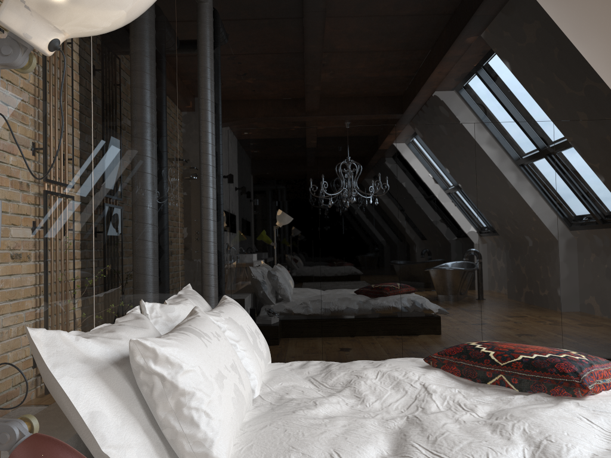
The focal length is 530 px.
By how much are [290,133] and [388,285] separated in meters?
1.51

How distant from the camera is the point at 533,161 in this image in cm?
442

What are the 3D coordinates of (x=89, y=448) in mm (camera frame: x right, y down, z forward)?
(-512, 519, 1251)

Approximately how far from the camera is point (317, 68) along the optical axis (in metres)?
4.46

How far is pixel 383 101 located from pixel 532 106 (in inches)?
49.1

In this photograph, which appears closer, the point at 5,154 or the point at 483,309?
the point at 5,154

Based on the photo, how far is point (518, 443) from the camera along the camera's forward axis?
1.54 meters

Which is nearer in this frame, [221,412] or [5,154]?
[221,412]

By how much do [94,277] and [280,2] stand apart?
10.6ft

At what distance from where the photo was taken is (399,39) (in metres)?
4.47

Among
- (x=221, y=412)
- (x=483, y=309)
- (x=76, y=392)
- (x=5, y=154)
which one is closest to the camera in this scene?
(x=76, y=392)

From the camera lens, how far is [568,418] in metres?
1.75

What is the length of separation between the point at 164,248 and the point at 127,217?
66 cm

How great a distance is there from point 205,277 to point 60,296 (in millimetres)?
2347

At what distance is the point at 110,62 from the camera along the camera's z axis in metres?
2.34

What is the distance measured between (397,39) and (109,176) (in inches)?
120

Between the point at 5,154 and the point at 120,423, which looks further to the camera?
the point at 5,154

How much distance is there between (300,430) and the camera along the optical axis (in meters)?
1.59

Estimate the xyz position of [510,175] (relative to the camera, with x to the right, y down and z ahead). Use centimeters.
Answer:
(171, -45, 442)

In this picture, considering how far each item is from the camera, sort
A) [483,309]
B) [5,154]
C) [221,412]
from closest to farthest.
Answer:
1. [221,412]
2. [5,154]
3. [483,309]

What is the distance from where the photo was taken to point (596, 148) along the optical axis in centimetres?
443

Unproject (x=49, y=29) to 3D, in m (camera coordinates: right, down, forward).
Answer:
(-0.40, -0.31, 0.82)

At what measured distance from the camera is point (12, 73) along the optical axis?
5.09ft
